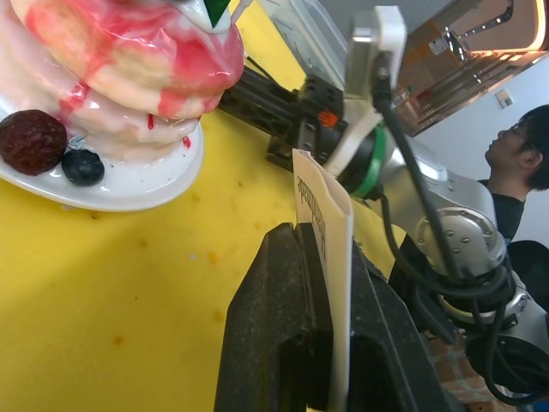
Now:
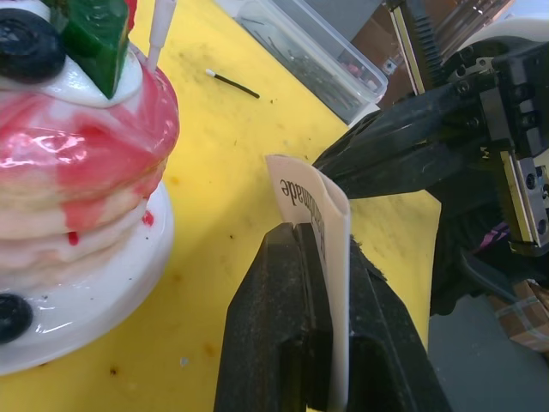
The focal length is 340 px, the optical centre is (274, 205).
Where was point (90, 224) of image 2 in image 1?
[170, 114]
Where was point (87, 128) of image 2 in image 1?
[196, 41]
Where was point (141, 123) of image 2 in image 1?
[225, 53]
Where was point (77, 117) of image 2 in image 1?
[192, 31]
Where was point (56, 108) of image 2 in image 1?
[182, 21]
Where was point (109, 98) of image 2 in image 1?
[212, 26]
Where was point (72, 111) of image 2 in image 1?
[190, 26]
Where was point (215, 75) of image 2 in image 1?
[247, 57]
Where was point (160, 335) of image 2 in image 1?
[179, 232]
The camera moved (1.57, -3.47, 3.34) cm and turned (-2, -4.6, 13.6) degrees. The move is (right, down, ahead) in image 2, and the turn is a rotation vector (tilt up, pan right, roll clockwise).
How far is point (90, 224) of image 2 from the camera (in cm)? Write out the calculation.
In image 1: (170, 114)
Lens distortion: small
With the camera's turn undone = (170, 114) rotated by (2, 4.6, -13.6) degrees = (179, 127)
Parallax in y = 127 − 224 = -97 px
Pixels from centre = 127 − 205 = -78 px
Depth = (focal length × move down − pixels from centre × move ahead) ÷ parallax = (340 × (-3.47) − (-78) × 3.34) ÷ (-97) = (-1179.8 − (-260.52)) ÷ (-97) = -919.28 ÷ (-97) = 9.5 cm
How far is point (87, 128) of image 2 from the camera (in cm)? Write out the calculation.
In image 1: (196, 41)
Lens distortion: small
With the camera's turn undone = (196, 41) rotated by (2, 4.6, -13.6) degrees = (186, 49)
Parallax in x = 186 − 87 = 99 px
Pixels from centre = 186 − 274 = -88 px
Depth = (focal length × move right − pixels from centre × move ahead) ÷ parallax = (340 × 1.57 − (-88) × 3.34) ÷ 99 = (533.8 − (-293.92)) ÷ 99 = 827.72 ÷ 99 = 8.4 cm
